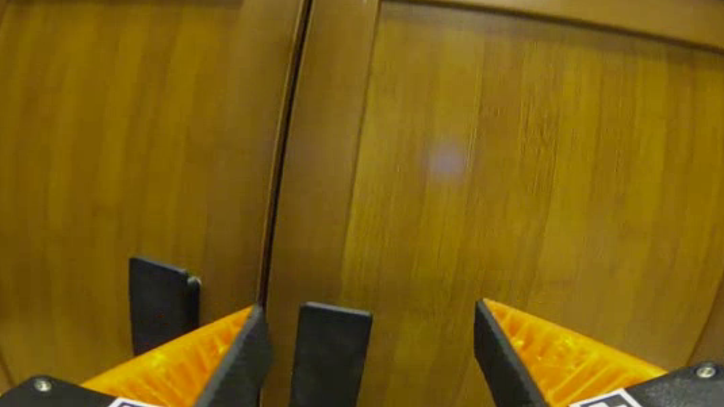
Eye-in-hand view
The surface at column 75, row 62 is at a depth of 0.222 m.
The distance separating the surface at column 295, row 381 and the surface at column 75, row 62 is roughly 0.251 m.
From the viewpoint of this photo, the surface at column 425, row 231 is 0.210 m away.
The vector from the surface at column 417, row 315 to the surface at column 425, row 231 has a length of 0.051 m.
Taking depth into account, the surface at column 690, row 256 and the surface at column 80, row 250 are 0.359 m apart.
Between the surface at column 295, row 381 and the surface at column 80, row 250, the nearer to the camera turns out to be the surface at column 295, row 381.
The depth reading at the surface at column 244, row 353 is 0.136 m.
